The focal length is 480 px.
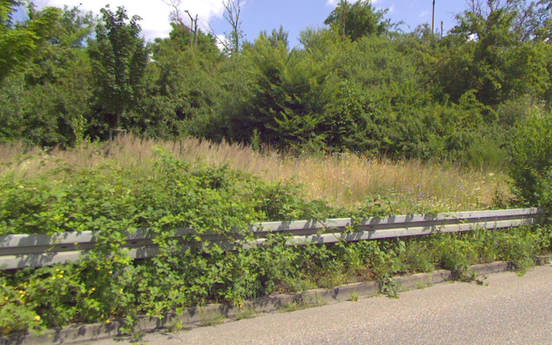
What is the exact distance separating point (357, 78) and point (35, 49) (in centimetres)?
1695

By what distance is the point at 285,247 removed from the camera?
586 cm

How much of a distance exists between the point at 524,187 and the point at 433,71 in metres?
16.5

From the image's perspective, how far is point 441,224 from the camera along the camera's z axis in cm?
751

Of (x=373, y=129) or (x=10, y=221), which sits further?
(x=373, y=129)

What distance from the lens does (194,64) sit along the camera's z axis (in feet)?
99.6

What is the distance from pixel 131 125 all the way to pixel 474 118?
1523 cm

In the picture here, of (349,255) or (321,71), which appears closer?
(349,255)

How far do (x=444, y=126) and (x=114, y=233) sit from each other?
17.4 meters

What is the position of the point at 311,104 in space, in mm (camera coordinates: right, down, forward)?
(1537, -2742, 20348)

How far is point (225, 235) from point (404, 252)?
2.94 metres

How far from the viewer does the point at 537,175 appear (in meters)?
9.23

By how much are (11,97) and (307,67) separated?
49.4ft

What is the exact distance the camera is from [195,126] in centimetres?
2192

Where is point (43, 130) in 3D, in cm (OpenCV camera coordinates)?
(-1087, -189, 2286)

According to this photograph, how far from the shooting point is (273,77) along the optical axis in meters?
21.3

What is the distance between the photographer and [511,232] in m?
8.02

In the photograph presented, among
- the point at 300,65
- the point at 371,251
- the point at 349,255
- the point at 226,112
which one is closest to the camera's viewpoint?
the point at 349,255

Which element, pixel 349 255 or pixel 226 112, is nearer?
pixel 349 255

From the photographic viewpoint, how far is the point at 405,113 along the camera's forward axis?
21.2 meters

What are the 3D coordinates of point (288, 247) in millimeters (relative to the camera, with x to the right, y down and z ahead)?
(159, 881, 5857)

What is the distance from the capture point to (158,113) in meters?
21.9

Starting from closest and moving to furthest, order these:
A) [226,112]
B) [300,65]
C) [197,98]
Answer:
[300,65]
[226,112]
[197,98]
